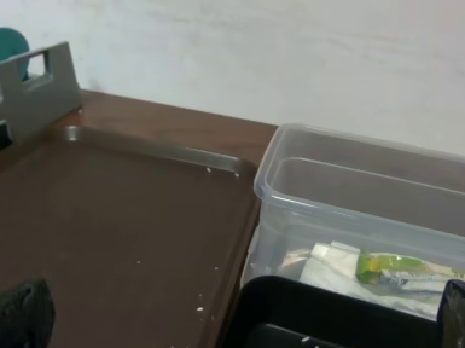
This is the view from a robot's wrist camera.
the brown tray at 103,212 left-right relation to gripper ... left
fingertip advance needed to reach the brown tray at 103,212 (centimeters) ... 26.3
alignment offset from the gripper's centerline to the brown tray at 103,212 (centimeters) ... 13.8 left, 12.8 down
